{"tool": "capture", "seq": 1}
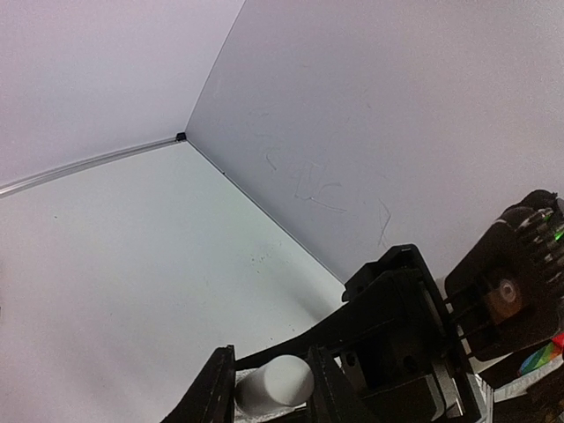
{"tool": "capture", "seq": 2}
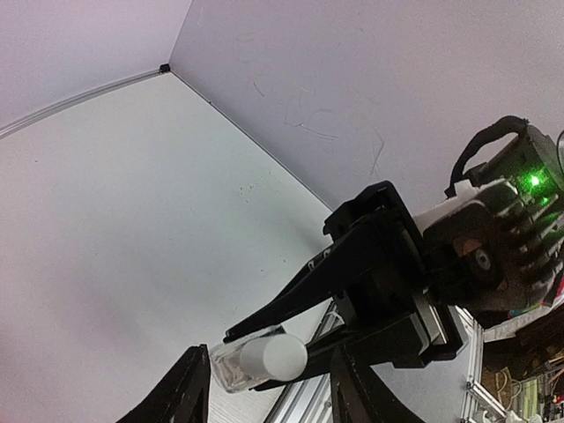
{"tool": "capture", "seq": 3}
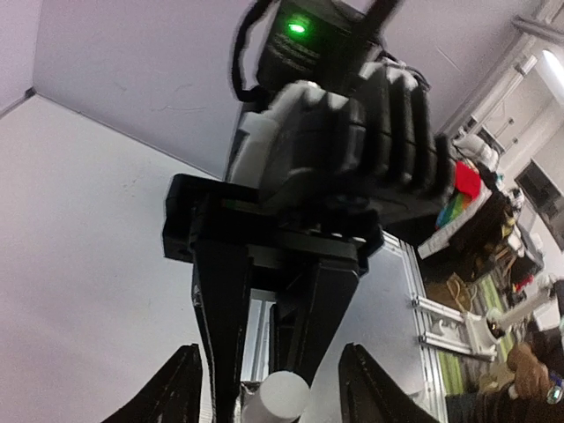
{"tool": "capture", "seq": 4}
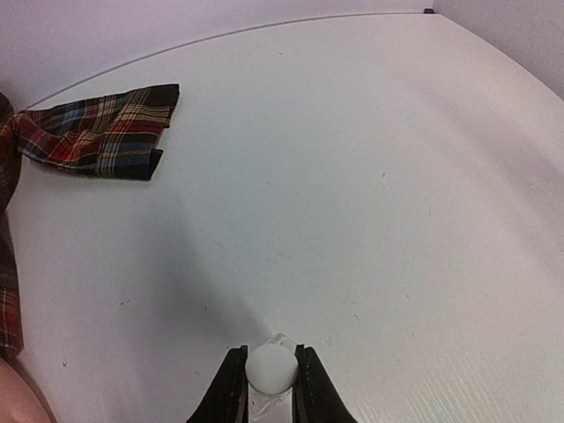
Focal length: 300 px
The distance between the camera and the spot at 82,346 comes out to 15.4cm.
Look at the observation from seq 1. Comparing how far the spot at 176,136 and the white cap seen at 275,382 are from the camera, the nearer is the white cap seen at 275,382.
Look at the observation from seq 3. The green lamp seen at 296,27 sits 12.8cm from the camera.
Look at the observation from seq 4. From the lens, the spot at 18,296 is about 17.0cm away.
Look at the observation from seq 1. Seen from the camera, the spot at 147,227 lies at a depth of 58.2cm.
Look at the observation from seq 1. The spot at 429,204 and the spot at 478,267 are 60.3cm apart.
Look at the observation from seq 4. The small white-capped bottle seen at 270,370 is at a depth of 7.6cm.
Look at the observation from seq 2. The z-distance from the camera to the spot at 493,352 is 108.9cm.
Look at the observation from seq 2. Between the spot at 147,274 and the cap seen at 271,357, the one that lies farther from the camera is the spot at 147,274.
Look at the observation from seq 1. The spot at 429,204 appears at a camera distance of 60.9cm.
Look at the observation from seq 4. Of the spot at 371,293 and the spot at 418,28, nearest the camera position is the spot at 371,293.
